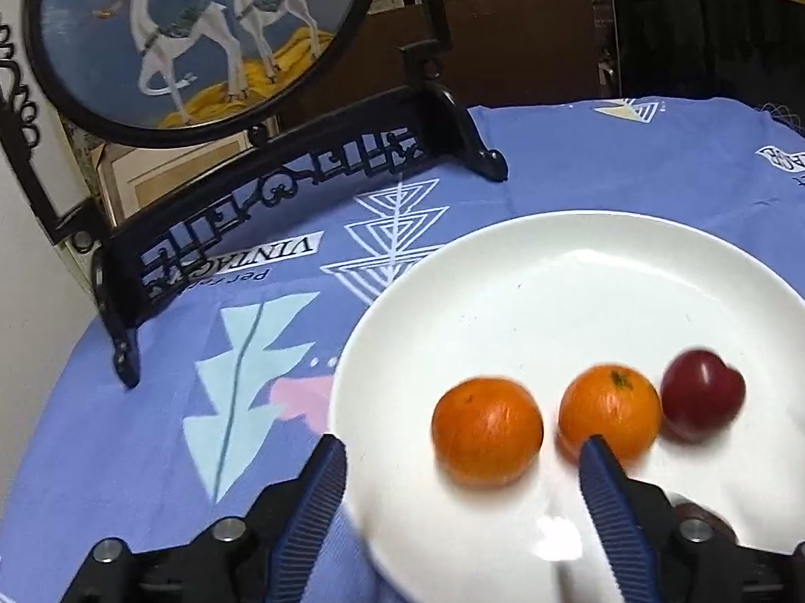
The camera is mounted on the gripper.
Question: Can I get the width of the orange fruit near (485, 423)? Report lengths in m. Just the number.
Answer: 0.044

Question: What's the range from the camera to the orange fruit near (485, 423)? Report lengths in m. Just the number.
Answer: 0.164

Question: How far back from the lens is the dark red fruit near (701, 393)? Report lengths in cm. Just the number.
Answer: 16.3

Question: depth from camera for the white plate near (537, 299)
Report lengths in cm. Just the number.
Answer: 26.2

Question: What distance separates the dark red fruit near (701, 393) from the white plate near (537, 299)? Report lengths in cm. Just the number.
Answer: 12.1

